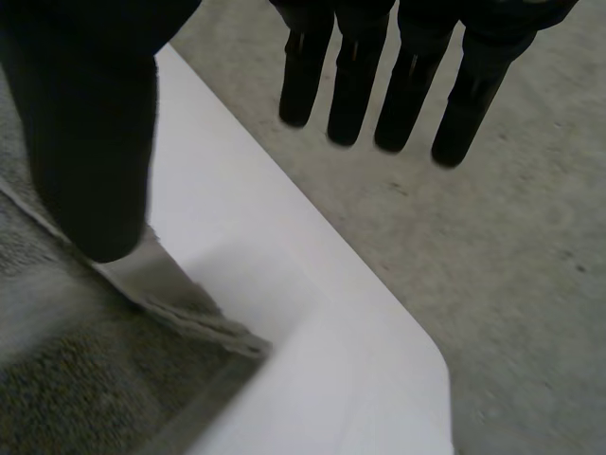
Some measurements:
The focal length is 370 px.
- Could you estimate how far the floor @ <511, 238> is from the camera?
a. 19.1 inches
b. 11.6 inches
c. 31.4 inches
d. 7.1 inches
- a. 19.1 inches
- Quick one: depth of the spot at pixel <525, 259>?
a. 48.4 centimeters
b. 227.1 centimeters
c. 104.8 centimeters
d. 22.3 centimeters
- a. 48.4 centimeters
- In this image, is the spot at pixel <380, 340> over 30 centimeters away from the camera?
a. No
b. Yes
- b. Yes
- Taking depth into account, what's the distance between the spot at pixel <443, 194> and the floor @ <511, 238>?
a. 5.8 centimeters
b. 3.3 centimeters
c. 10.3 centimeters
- c. 10.3 centimeters
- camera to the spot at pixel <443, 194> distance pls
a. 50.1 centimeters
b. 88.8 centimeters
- a. 50.1 centimeters
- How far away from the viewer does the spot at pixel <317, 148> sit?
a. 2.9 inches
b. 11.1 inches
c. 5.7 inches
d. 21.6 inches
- d. 21.6 inches
